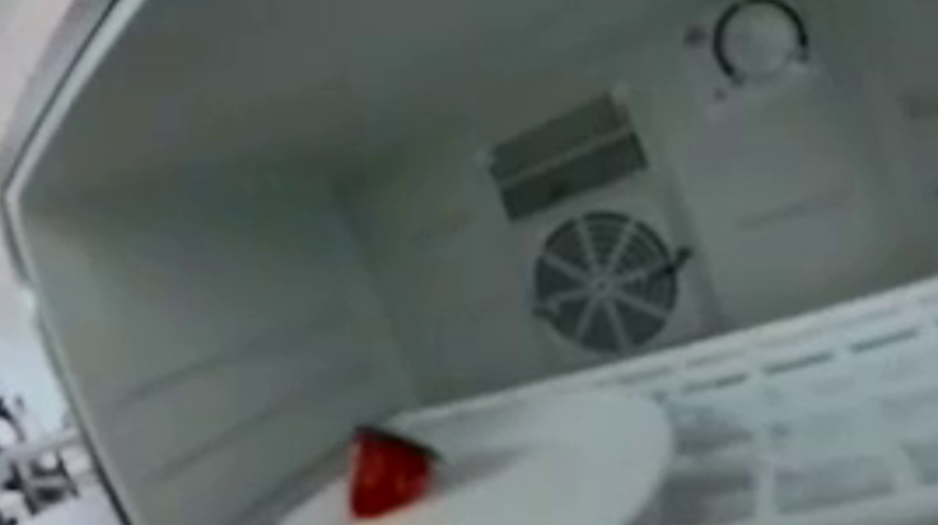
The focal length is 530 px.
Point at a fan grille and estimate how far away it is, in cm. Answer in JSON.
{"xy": [607, 274], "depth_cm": 28.7}
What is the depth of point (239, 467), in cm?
26.0
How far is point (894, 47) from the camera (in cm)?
17.3
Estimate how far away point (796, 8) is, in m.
0.210
